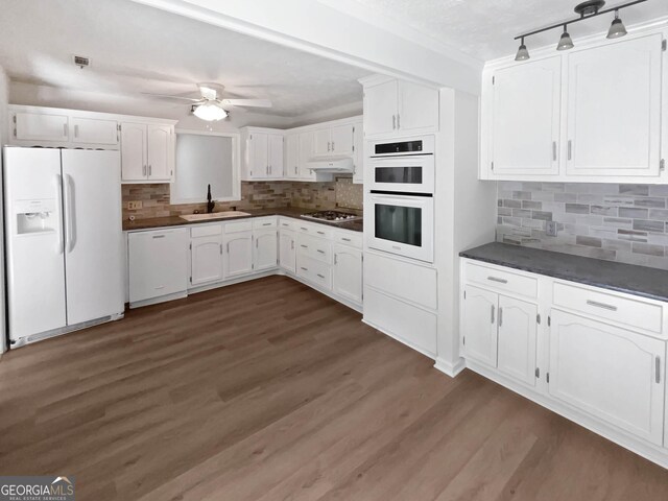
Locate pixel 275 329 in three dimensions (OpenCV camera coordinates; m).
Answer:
(-0.61, 0.81, 3.72)

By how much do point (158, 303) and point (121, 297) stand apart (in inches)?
22.7

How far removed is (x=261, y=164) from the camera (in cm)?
549

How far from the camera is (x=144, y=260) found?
426 cm

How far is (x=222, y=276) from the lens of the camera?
197 inches

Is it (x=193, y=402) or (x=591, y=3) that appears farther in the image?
(x=193, y=402)

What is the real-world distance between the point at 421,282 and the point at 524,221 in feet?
3.32

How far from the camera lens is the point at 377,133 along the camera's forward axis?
129 inches

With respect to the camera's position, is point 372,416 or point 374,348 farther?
point 374,348

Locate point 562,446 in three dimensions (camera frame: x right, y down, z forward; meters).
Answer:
(1.33, 1.14, 2.10)

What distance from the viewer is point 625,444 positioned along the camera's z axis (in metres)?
2.10

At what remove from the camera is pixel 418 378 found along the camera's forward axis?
2.80m

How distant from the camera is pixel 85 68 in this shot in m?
3.30

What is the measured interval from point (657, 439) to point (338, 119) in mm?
4222

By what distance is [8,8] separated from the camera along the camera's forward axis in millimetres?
2201

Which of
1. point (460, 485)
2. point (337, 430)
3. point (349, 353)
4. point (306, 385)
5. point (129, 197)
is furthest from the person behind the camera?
point (129, 197)

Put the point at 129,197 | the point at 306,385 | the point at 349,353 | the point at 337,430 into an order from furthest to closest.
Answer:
the point at 129,197, the point at 349,353, the point at 306,385, the point at 337,430

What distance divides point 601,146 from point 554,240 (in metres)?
0.83

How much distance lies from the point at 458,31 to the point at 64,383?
12.2 feet

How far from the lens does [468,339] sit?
2861 millimetres

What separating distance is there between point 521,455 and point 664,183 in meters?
1.77

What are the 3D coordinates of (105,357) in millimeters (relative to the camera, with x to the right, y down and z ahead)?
(-1979, 928, 3125)

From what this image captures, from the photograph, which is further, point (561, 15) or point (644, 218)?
point (644, 218)
